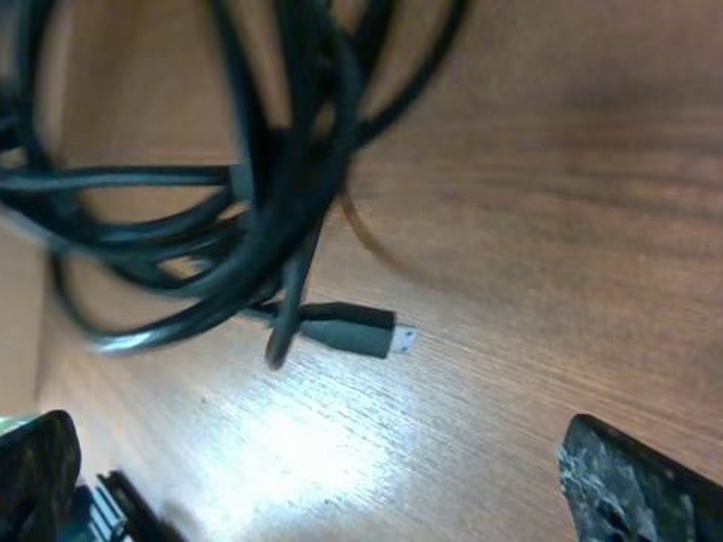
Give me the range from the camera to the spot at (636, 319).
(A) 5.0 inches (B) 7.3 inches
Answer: (B)
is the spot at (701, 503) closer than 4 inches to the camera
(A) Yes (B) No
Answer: (A)
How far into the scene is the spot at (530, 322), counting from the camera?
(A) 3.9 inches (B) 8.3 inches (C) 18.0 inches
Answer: (B)
